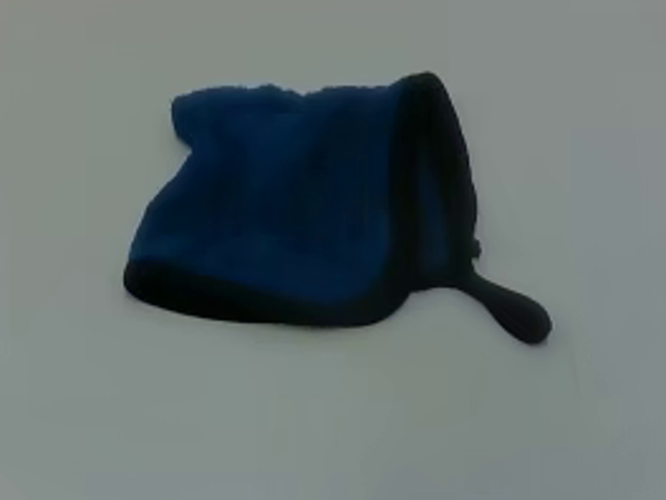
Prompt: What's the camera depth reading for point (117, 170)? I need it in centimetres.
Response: 59.6 cm or so.

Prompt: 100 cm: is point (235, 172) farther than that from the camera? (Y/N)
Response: N.

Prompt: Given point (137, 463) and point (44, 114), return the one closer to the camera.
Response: Point (137, 463) is in front.

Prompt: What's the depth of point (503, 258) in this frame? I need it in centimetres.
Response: Approximately 57.9 cm.

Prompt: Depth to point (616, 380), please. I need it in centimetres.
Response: The depth is 54.9 cm.

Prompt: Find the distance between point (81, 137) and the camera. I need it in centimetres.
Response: Close to 60.5 cm.

